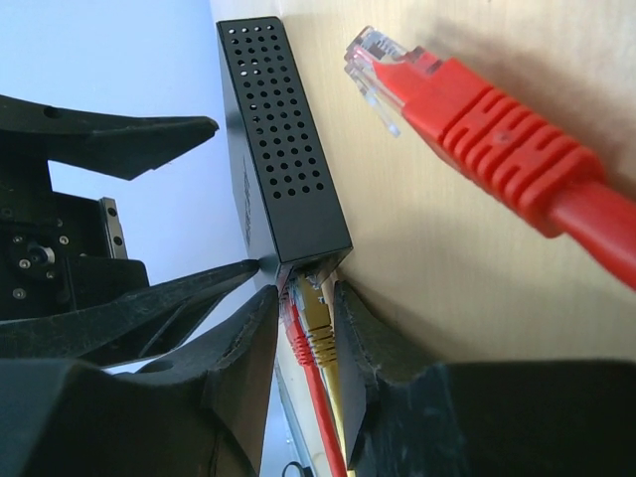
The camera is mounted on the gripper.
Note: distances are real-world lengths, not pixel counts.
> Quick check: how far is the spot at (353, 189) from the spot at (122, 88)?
46.8 centimetres
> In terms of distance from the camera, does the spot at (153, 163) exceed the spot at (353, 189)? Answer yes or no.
yes
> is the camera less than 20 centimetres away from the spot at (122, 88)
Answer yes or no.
no
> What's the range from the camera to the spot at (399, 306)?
10.3 centimetres
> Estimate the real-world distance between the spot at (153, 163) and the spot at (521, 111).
24.0 centimetres
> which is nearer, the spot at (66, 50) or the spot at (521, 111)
the spot at (521, 111)
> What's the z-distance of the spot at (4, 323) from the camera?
15.5 centimetres
